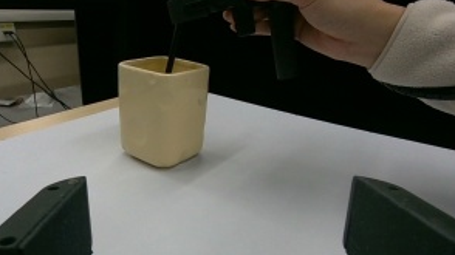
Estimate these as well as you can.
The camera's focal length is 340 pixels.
Q: If the cup were perfectly sharp in this shot, would any blur on the wall socket come from it being in front of the focus or behind the focus?
A: Behind the focus.
Q: If this photo were printed on thin paper and viewed from the printed side, on which side would the wall socket be: left or right?
A: Left.
Q: Would the NumPy slice img[:, img.shape[1] // 2:] include the wall socket?
A: No.
Q: To get the wall socket sharp after focusing on the cup, would the focus have to move farther out?
A: Yes.
